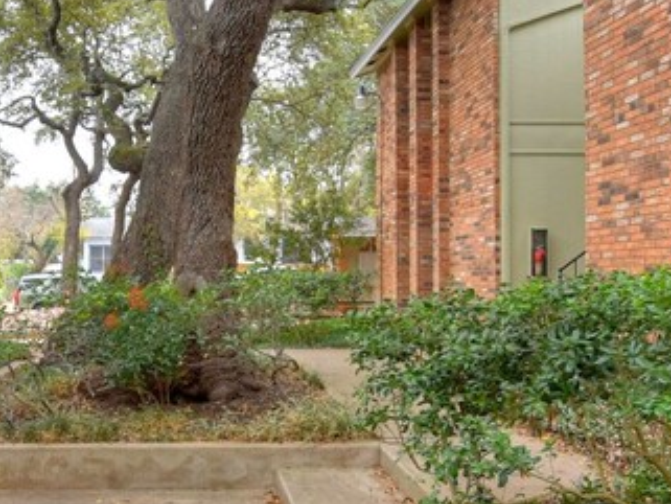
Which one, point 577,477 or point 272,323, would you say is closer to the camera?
point 577,477

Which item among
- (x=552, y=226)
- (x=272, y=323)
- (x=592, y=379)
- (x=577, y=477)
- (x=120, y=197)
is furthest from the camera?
(x=120, y=197)

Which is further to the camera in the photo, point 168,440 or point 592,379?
point 168,440

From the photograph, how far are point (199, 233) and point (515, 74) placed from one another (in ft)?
17.5

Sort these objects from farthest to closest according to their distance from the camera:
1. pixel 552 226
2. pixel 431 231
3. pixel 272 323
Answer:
pixel 431 231 > pixel 552 226 > pixel 272 323

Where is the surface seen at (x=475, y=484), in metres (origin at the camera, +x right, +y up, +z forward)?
(0.67, -1.18, 4.14)

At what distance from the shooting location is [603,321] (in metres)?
3.62

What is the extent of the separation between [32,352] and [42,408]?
1.26 meters

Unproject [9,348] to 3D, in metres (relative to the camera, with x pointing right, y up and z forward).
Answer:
(-2.84, -0.84, 6.34)

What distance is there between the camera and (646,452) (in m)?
3.52

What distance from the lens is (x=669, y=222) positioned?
6.67 m

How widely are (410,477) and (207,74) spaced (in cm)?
427

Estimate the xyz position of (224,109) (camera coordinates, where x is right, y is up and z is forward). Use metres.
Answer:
(-1.11, 1.37, 7.51)

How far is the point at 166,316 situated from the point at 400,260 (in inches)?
321

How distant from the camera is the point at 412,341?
4125mm

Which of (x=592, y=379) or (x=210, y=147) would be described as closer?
(x=592, y=379)

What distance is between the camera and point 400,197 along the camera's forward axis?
14.2 metres

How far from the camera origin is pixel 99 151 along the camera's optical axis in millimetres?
22295

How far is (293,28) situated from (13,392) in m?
16.5

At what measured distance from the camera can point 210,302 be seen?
6.29 m

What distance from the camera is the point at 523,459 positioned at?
3779 mm

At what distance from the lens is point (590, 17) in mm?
8015

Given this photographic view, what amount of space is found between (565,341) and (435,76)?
9683mm
